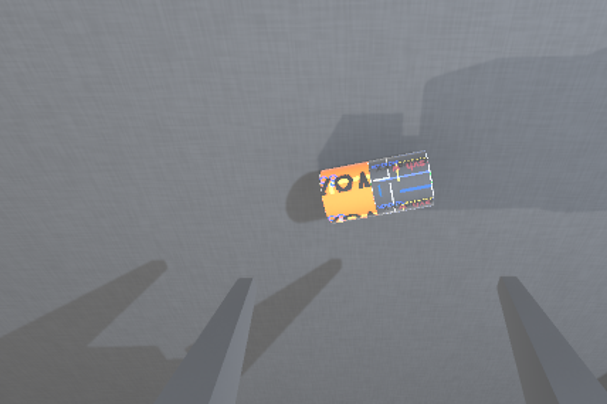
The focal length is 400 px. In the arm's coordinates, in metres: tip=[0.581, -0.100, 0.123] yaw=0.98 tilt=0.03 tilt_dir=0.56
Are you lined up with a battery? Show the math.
Battery: at (377, 187)
Going straight down, the gripper lands at: (371, 200)
Gap right in the picture ≈ 0.003 m
Gap up in the picture ≈ 0.006 m
Picture right, in the arm's axes = (cos(yaw), sin(yaw)) = (cos(0.98), sin(0.98)) = (0.557, 0.830)
Picture up, in the arm's axes = (-sin(yaw), cos(yaw)) = (-0.830, 0.557)
Move = gap right · picture right + gap up · picture up = 0.003 · (0.557, 0.830) + 0.006 · (-0.830, 0.557) = (-0.003, 0.006) m
Target = tip + move = (0.581, -0.100) + (-0.003, 0.006) = (0.578, -0.094) m
Length of the move = √((-0.003)² + 0.006²) = 0.007 m
Lined up (within 0.02 m)? 0.007 < 0.02, so yes
